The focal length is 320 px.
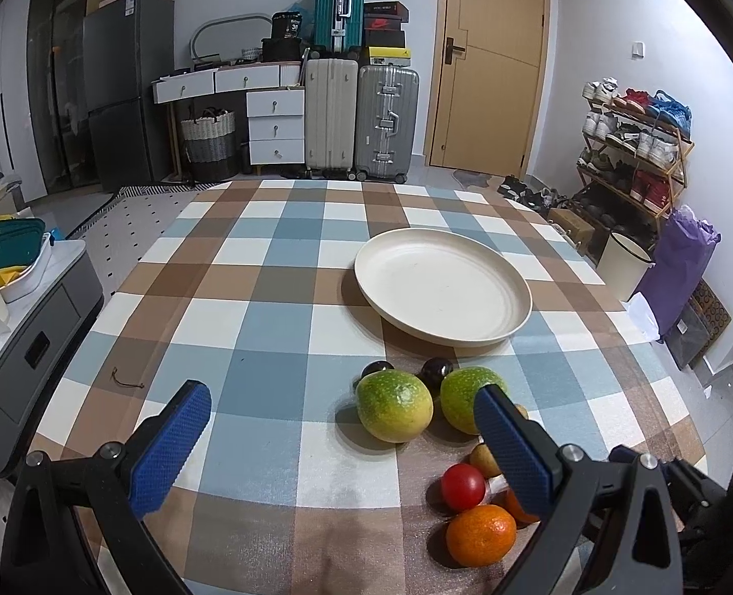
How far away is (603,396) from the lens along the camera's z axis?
0.24 meters

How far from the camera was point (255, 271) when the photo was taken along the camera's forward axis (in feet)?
1.11

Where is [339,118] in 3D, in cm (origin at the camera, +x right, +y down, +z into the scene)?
(-14.1, -102.8, 160.1)

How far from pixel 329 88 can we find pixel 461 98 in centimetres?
109.8

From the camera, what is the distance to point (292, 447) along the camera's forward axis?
0.19 m

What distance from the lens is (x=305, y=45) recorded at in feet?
4.53

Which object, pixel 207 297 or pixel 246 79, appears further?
pixel 246 79

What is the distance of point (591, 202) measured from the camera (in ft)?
4.63

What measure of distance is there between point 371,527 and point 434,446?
0.243ft

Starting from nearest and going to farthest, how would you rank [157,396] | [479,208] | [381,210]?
[157,396] → [381,210] → [479,208]

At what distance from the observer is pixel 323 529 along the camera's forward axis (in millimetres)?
150

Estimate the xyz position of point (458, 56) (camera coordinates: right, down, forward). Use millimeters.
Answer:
(716, -1749, 1741)

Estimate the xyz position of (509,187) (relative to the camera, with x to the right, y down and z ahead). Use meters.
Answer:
(1.020, -0.762, 1.966)

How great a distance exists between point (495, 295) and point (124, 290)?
0.43 m

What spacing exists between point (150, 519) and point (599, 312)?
522 mm

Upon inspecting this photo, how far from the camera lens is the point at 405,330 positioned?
0.27 meters

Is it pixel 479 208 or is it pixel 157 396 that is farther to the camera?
pixel 479 208

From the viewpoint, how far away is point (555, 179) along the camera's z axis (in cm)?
202.4

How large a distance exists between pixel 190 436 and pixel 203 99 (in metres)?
2.39

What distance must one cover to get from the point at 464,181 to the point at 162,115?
215.3 cm

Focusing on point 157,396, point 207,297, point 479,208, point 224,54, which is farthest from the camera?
point 224,54

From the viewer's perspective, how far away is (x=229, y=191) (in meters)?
0.52

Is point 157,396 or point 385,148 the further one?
point 385,148
